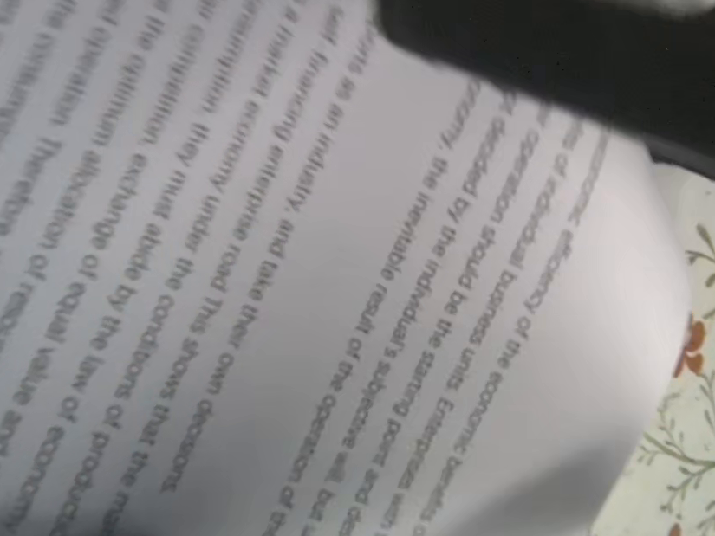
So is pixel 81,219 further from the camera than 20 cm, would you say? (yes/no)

no

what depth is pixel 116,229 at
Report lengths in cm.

approximately 10 cm

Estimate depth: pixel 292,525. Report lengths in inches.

approximately 5 in

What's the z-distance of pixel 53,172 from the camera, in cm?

approximately 10 cm

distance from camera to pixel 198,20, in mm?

approximately 107 mm

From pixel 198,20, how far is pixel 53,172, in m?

approximately 0.03 m

